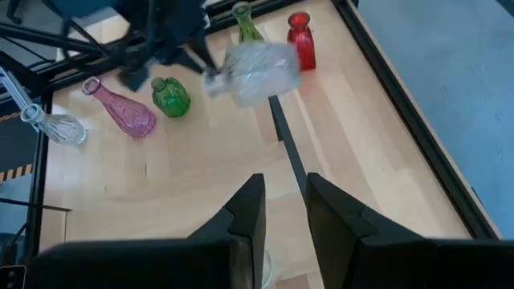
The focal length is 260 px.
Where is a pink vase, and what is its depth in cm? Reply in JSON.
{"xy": [132, 116], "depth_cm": 50.4}
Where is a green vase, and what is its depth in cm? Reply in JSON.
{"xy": [172, 100], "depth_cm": 51.2}
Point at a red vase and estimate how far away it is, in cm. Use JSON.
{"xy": [299, 35], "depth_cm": 46.8}
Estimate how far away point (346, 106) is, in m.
0.482
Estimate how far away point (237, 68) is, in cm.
34.3
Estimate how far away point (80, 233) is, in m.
0.437
